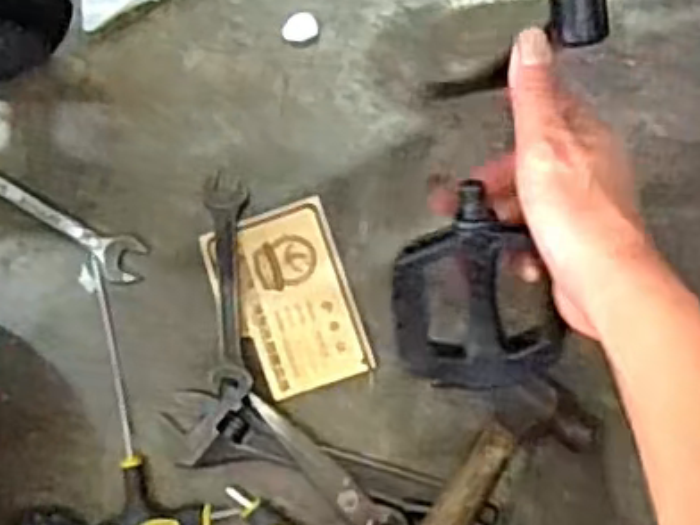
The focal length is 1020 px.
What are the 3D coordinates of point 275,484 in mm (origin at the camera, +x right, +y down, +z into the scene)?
(-52, 155, 726)

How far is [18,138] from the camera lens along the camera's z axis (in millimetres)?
765

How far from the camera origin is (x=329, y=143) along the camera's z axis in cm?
73.7

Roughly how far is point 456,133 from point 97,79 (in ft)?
0.90

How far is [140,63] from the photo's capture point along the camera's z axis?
754mm

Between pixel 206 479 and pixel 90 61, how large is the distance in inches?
12.59

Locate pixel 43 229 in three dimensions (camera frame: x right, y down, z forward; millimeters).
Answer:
(-229, -25, 752)

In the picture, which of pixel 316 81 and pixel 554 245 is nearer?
pixel 554 245

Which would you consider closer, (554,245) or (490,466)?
(554,245)

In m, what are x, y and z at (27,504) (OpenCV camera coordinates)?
(-0.236, 0.175, 0.752)

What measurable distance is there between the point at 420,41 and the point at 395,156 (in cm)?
8.7

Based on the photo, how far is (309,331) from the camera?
72.7cm

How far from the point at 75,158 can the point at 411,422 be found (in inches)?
12.39

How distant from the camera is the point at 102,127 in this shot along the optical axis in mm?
756

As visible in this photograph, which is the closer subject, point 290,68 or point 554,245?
point 554,245

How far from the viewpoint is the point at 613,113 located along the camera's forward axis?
2.348ft

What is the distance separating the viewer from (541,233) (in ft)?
1.59

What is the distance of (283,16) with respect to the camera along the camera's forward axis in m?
0.74

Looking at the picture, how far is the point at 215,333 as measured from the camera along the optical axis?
2.391 ft

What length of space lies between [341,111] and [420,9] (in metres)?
0.10

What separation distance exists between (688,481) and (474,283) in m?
0.18
